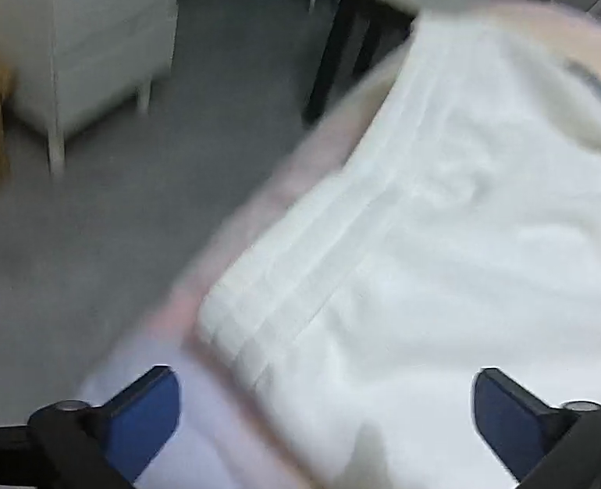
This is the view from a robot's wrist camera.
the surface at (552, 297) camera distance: 32.5cm
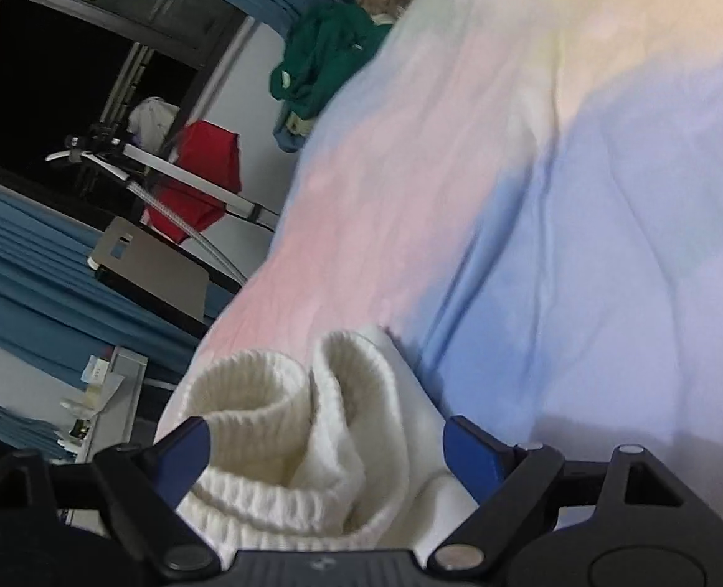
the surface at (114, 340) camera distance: 201.7cm
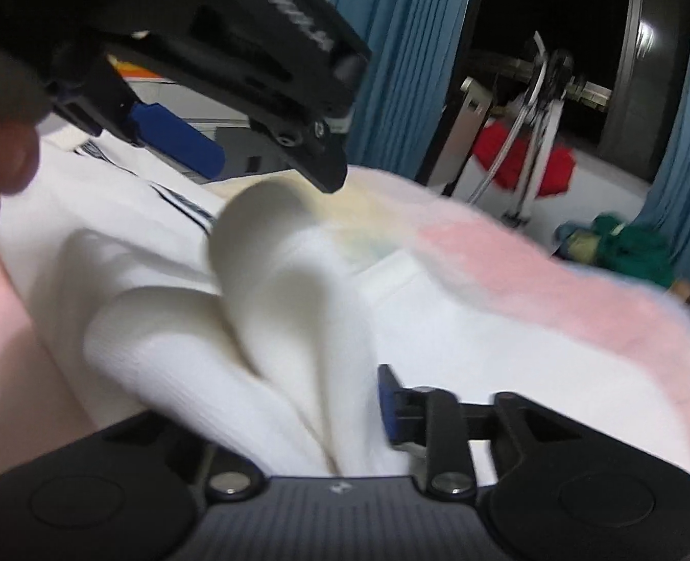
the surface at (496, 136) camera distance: 136.6cm
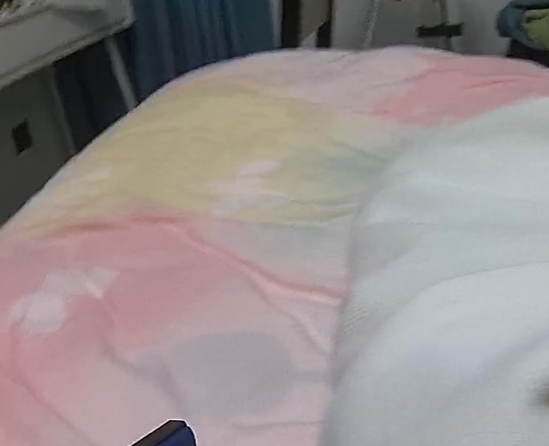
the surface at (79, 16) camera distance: 162.5cm
